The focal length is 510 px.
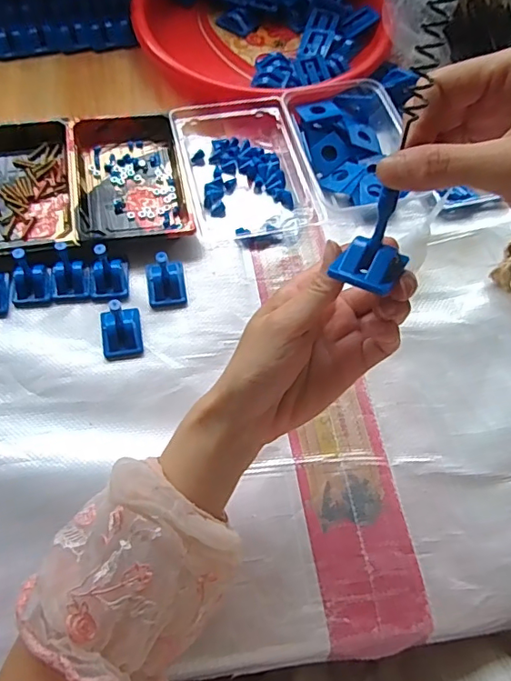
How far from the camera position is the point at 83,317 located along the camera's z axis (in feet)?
1.490

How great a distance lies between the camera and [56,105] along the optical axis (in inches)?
22.90

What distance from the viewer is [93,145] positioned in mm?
543

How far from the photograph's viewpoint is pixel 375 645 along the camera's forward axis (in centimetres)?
35.5

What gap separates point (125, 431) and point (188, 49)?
46.8 cm

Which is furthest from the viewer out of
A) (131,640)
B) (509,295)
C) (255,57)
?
(255,57)

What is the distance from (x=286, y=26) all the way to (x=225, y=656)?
0.680 metres

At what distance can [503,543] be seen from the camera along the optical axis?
0.389 meters

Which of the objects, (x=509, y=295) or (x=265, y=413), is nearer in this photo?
(x=265, y=413)

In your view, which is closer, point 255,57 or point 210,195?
point 210,195

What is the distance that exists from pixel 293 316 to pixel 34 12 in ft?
1.925

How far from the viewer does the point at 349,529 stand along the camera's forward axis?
38.2 centimetres

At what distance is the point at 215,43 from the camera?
0.632 m

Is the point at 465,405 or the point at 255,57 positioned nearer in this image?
the point at 465,405

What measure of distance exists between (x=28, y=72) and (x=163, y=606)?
0.609 meters

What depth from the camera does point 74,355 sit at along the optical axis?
434 mm

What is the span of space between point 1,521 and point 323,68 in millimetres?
568

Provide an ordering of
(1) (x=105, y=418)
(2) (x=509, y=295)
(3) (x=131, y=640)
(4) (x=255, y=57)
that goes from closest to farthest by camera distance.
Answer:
1. (3) (x=131, y=640)
2. (1) (x=105, y=418)
3. (2) (x=509, y=295)
4. (4) (x=255, y=57)

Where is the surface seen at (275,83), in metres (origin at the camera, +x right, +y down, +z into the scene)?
(0.021, -0.283, 0.580)

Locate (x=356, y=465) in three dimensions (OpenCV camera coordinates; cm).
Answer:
(7.9, 10.0, 40.7)

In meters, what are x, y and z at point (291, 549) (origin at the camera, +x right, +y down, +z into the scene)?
(0.026, 0.155, 0.375)

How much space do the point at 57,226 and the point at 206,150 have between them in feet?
0.585

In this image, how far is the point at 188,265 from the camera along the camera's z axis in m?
0.490
